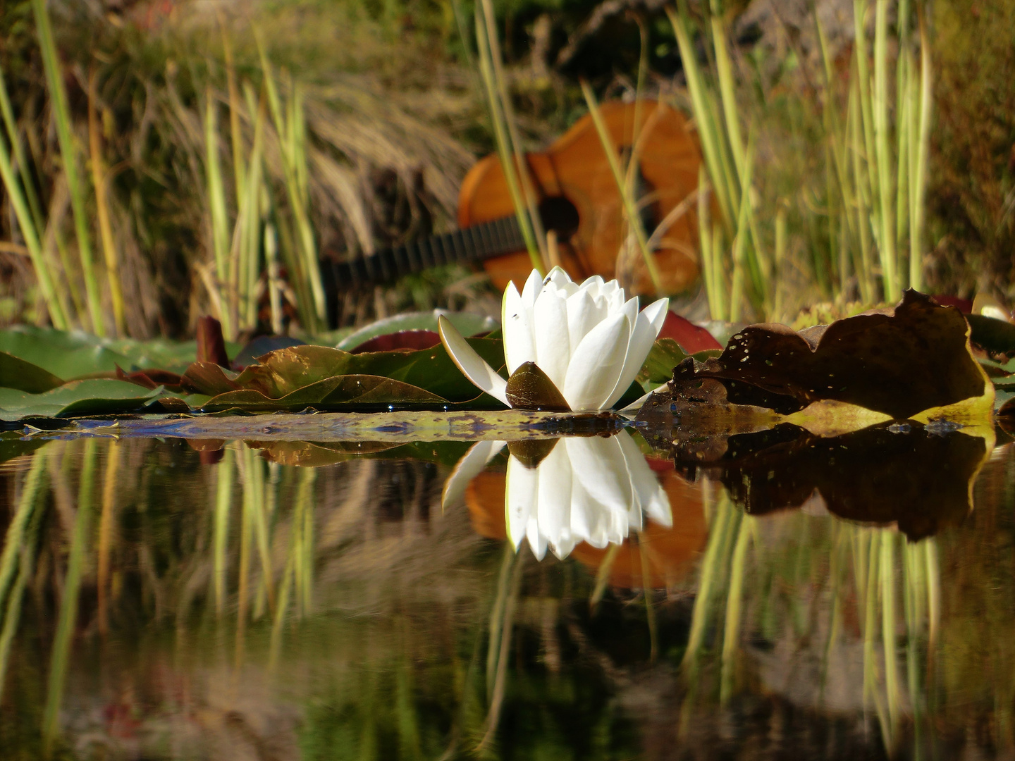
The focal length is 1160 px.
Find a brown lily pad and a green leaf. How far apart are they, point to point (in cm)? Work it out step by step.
Brown lily pad: pixel (848, 363), depth ≈ 57.3 cm
Green leaf: pixel (328, 394), depth ≈ 65.4 cm
Offset in the image plane ≈ 26.9 cm
Depth offset = 65.4 − 57.3 = 8.1 cm
Straight-line distance = √(offset in the image plane² + depth offset²) = √(26.9² + 8.1²) = 28.1 cm
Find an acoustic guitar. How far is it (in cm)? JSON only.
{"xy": [569, 207], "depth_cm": 235.8}
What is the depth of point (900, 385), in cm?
58.2
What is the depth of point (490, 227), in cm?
227.2
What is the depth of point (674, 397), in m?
0.606
